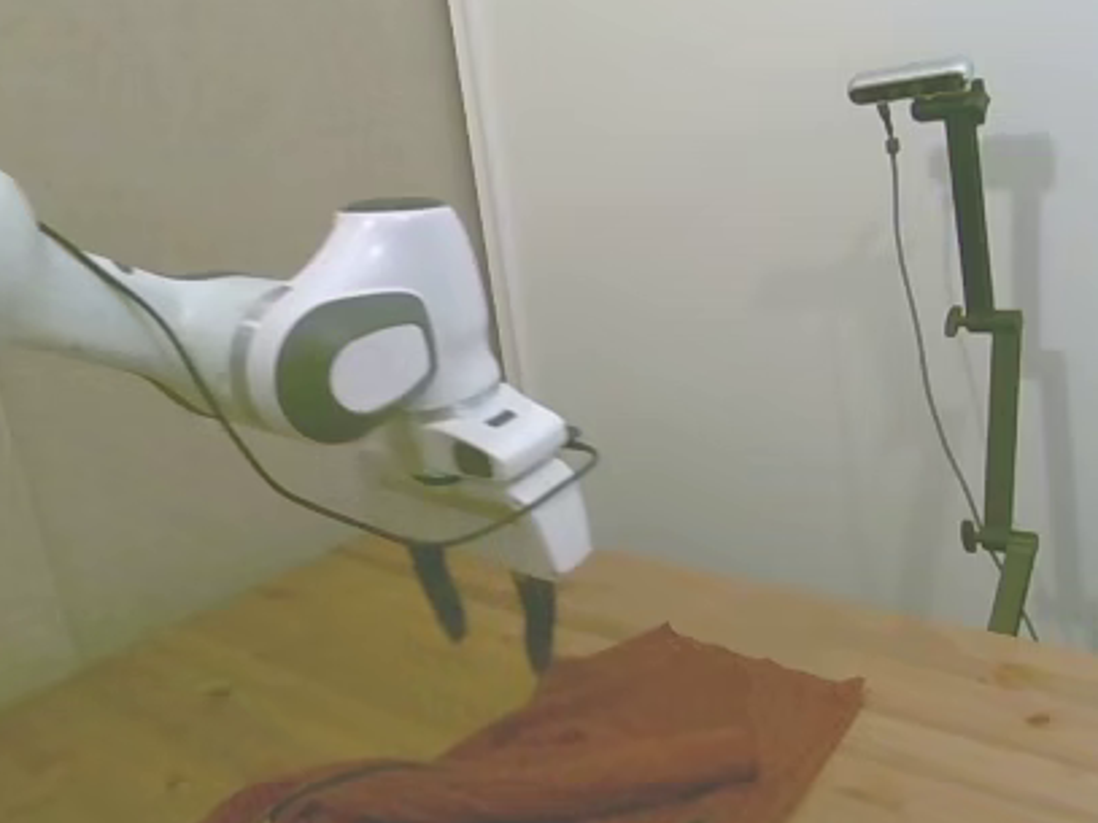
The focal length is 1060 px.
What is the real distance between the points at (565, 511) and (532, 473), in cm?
3.4
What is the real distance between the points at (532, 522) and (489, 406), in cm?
8.3
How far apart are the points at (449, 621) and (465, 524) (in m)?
0.119
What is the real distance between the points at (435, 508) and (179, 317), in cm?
21.9
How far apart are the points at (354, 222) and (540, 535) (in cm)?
23.0
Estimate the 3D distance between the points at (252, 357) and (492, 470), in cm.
16.4
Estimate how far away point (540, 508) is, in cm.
68.0
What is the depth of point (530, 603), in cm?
74.3
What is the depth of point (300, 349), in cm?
59.4
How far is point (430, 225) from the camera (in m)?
0.659
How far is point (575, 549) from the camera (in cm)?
70.5
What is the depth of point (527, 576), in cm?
73.2
